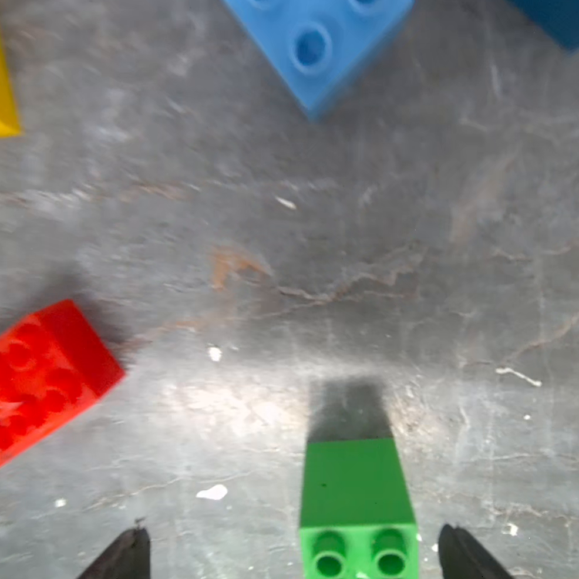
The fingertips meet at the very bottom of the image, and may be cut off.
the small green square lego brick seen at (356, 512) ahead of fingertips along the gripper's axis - 1.4 centimetres
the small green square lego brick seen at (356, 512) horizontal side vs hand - right
